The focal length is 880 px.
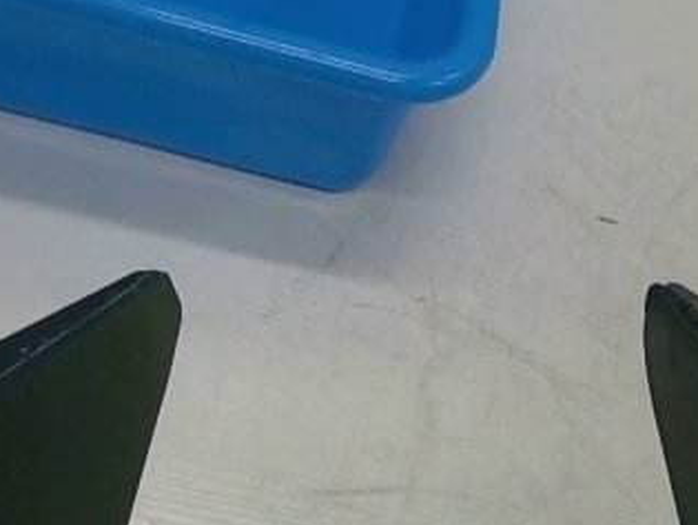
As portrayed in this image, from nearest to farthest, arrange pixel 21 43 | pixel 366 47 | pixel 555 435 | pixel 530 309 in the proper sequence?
1. pixel 21 43
2. pixel 555 435
3. pixel 530 309
4. pixel 366 47

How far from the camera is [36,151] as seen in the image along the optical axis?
43.6 centimetres

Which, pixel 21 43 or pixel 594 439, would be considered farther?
pixel 594 439

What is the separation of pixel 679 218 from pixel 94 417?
0.425 metres

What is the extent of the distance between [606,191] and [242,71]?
0.757 ft

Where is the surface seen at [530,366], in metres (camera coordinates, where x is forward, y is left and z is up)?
(0.420, -0.088, -0.050)

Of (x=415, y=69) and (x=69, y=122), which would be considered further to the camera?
(x=69, y=122)

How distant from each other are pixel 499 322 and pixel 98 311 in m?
0.322

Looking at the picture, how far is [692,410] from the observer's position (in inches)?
4.70

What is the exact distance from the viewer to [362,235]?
441 mm

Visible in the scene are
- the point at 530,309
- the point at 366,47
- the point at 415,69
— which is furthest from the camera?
the point at 366,47

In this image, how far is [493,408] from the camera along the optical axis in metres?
0.406

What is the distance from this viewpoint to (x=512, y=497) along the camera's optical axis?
0.387 m

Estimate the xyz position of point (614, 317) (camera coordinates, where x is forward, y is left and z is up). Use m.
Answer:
(0.441, -0.137, -0.029)

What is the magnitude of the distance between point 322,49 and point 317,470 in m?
0.176

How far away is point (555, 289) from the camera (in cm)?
44.3

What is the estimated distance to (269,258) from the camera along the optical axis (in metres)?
0.427

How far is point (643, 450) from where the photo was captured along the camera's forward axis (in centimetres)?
40.7

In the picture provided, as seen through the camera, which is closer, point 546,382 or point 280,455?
point 280,455

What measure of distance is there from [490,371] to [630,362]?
74 millimetres

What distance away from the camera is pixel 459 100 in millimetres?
497

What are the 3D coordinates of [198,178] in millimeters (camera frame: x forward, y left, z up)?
(442, 74, 43)

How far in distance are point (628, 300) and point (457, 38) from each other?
0.183m
